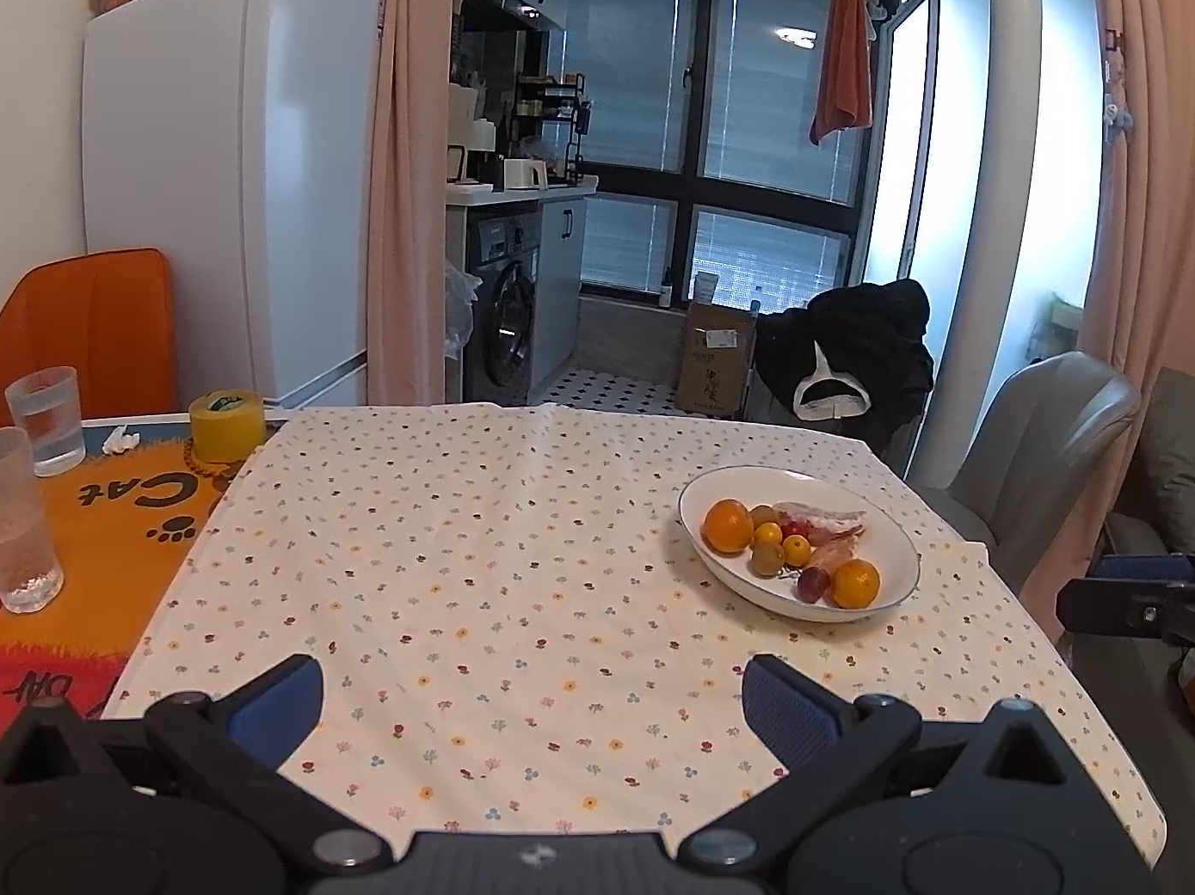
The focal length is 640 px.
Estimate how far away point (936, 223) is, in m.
1.506
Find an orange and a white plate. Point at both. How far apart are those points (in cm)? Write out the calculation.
Orange: at (725, 529), depth: about 48.4 cm
White plate: at (883, 544), depth: about 49.2 cm
Gap in the image plane: about 15.2 cm
Depth gap = 49.2 - 48.4 = 0.8 cm
Straight-line distance = sqrt(gap in the image plane^2 + depth gap^2) = sqrt(15.2^2 + 0.8^2) = 15.2 cm
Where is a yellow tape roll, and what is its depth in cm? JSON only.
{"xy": [229, 420], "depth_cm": 57.3}
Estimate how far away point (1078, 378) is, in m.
0.942
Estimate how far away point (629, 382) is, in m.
2.962
